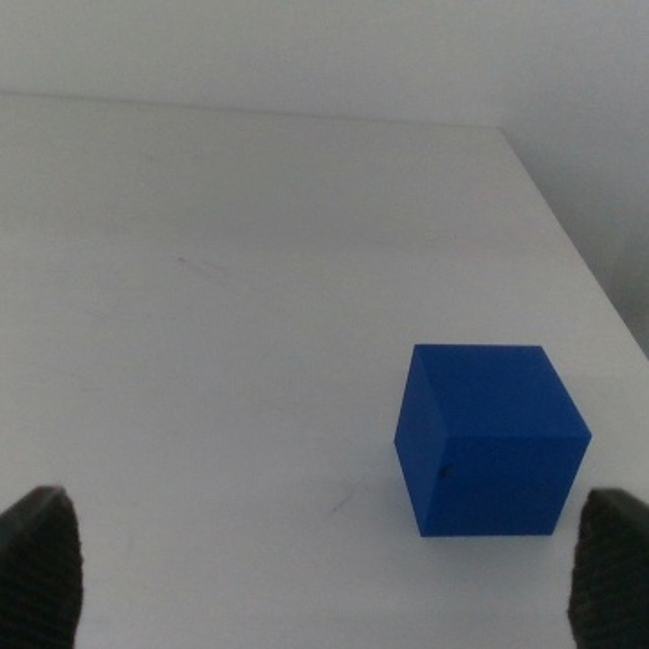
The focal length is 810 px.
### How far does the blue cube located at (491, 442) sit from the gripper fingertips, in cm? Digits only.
16.5

